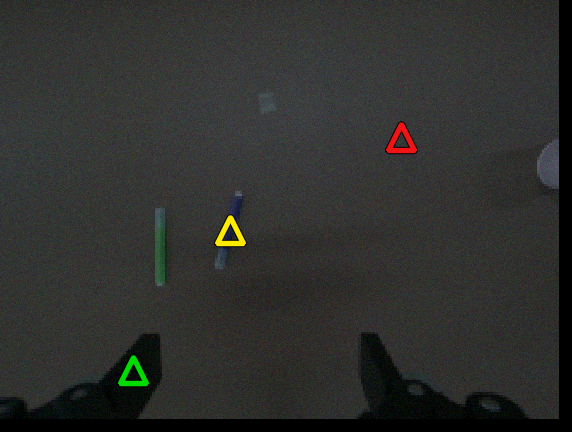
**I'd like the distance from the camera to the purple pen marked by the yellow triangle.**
About 554 mm.

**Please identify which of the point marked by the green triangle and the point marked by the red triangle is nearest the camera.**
The point marked by the green triangle.

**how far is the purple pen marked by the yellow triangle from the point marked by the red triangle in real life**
About 312 mm.

